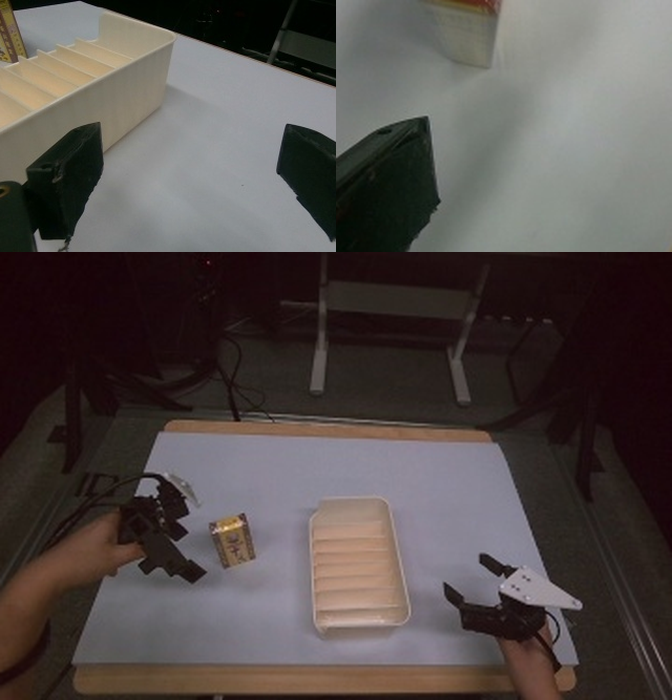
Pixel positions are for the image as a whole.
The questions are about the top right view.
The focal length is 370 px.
Measure the point at x=634, y=222 to the point at x=467, y=91, straight line. (in centimetres) A rough figure will do.
13
Between the point at x=484, y=217 and the point at x=424, y=249, what's the distance? (in centimetres) A rough figure will do.
4
What's the depth to the point at x=351, y=187? (in centimetres) A rough figure will do.
7
Estimate how far from the lens the point at x=467, y=91 is. (in centimetres) A rough figure will do.
22
What depth would a depth sensor at the camera report for the point at x=634, y=222? (in centimetres) A rough figure will do.
23
How far are the point at x=424, y=64 and the point at x=370, y=103 from each other? (in centimetres) A rough figure will do.
4
From where this photo was taken, how far away is the point at x=424, y=249? (in centimetres) A rough figure will do.
22
If I'm looking through this camera, how far away is the point at x=424, y=64? (in centimetres) A rough figure will do.
22
